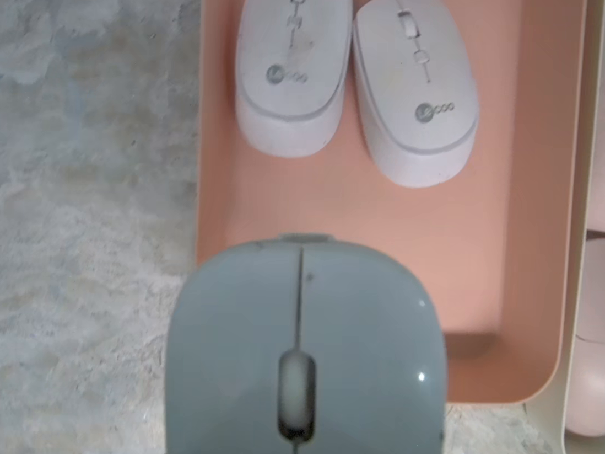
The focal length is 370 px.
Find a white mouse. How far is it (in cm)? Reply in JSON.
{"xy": [293, 39], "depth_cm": 18.5}
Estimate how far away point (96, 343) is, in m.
0.22
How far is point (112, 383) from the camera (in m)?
0.22
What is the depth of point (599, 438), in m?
0.23
